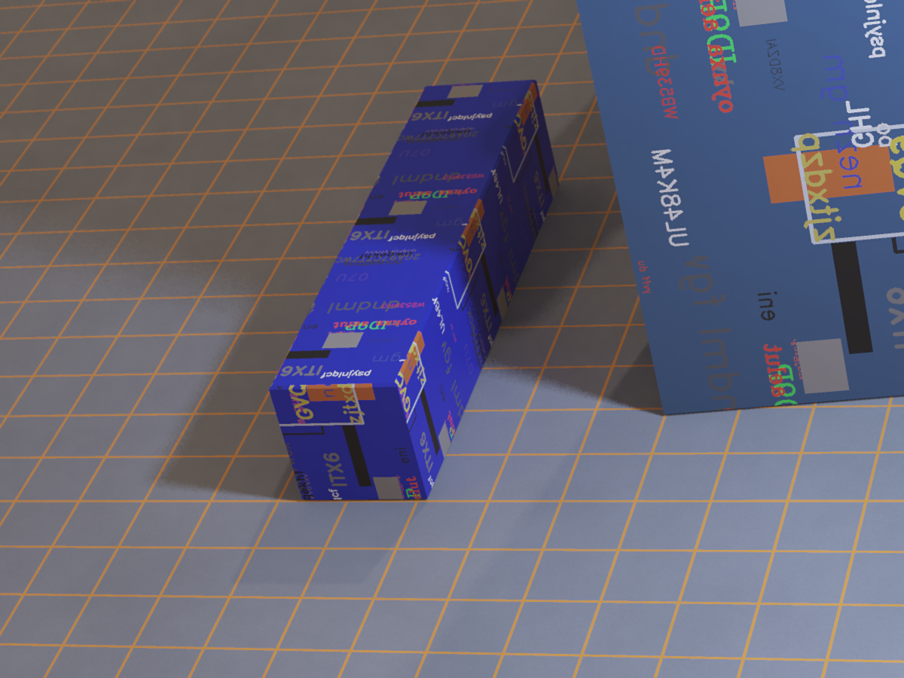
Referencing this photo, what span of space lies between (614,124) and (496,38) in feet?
0.934

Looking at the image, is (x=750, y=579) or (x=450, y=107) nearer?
(x=750, y=579)

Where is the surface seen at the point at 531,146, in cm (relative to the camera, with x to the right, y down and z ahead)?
(2.6, -6.3, 92.3)

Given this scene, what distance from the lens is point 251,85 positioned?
106.3 centimetres

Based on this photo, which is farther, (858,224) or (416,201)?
(416,201)

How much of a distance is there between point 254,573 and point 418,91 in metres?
0.277

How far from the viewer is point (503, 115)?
91.3 centimetres

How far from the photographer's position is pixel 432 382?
82.5 centimetres

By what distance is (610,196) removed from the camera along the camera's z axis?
940mm

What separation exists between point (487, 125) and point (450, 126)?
0.013m

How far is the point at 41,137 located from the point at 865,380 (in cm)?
38.5

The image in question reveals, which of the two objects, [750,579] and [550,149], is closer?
[750,579]

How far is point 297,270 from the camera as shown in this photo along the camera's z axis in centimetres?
94.3

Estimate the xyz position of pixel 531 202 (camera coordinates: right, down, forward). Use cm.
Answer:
(2.6, -4.5, 92.1)

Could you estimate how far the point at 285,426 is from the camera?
816 mm

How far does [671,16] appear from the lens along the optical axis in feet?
2.468

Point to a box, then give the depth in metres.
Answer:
(416,295), 0.833 metres

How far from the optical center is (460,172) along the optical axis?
2.916 feet
